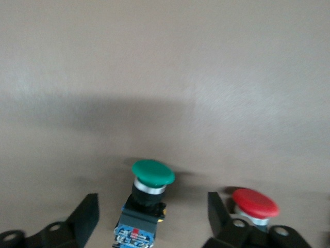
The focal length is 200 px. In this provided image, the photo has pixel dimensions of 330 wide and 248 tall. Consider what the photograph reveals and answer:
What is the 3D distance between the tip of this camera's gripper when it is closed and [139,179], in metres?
0.020

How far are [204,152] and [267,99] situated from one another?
7.8cm

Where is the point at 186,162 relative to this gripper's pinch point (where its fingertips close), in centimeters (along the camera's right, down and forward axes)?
(3.0, -2.4, 3.1)

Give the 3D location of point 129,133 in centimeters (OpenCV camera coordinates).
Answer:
(-3.6, 0.8, 19.5)

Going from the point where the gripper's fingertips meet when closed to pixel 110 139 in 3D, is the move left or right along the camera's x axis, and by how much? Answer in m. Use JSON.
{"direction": "left", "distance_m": 0.044}

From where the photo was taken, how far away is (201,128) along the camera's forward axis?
19.1 centimetres

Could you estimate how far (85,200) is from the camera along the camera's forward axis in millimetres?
137

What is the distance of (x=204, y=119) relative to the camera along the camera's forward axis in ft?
0.625

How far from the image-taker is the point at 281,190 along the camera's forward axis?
193 mm

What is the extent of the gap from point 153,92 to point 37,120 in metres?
0.120

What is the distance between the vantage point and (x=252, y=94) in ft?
0.613

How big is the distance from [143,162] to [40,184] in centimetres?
11.1

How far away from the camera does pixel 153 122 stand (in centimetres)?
19.3

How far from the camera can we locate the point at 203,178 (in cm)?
19.5

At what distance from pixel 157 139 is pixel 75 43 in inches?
4.76

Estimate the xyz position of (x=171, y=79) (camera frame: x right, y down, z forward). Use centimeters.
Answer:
(0.5, -4.3, 18.9)

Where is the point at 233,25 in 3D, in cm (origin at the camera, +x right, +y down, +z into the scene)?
(6.2, -9.2, 18.2)

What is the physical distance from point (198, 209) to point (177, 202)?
22 millimetres

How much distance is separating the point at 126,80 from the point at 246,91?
0.113 meters

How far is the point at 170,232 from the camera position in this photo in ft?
0.661

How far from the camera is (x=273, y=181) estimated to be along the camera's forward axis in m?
0.193

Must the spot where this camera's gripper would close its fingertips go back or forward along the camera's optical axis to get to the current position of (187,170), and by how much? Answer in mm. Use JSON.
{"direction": "forward", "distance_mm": 32}
